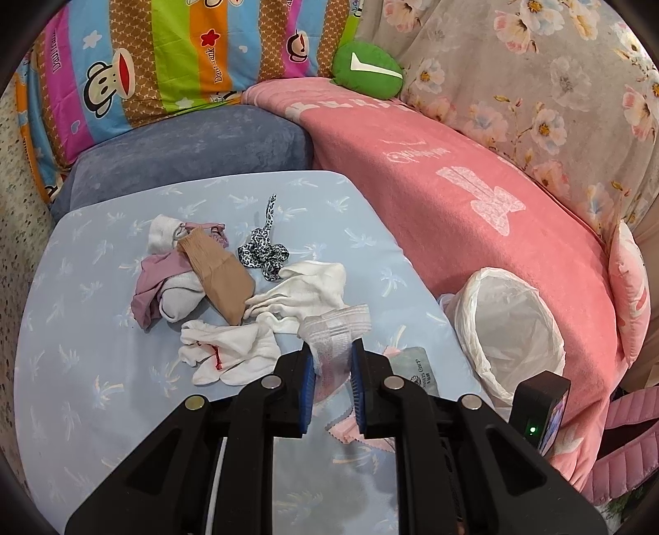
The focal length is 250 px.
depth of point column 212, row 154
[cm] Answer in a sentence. It's about 52.7 cm away.
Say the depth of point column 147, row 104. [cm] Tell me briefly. 51.4 cm or so.
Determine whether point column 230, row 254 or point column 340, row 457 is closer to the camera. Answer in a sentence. Point column 340, row 457 is closer to the camera.
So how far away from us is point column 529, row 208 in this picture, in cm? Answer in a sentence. I'd estimate 54.7 cm.
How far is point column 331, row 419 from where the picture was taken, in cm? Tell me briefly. Around 21.2 cm.
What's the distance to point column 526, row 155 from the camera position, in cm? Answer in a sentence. The camera is 71.5 cm from point column 526, row 155.
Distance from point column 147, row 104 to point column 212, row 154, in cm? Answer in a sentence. It comes to 39.2 cm.
